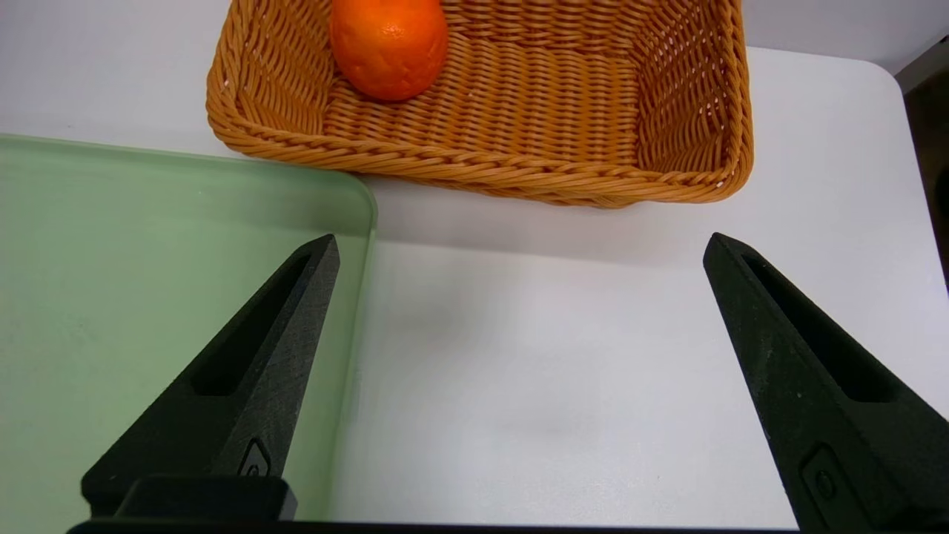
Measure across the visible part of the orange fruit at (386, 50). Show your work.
Physical size ≈ 7.1 cm
Edge pixels: (332, 50), (446, 50)
Size in pixels = 446 − 332 = 114 px
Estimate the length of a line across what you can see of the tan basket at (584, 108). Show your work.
Physical size ≈ 29.4 cm
Edge pixels: (207, 103), (749, 103)
Size in pixels = 749 − 207 = 542 px
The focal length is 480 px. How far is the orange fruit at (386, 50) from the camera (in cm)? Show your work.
Depth = focal length × physical size ÷ size in pixels = 480 × 7.1 ÷ 114 = 29.9 cm
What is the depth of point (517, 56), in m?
0.361
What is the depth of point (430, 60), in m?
0.299
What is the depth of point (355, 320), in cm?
30.1
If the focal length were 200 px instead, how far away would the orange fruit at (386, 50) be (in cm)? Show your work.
Depth = focal length × physical size ÷ size in pixels = 200 × 7.1 ÷ 114 = 12.5 cm
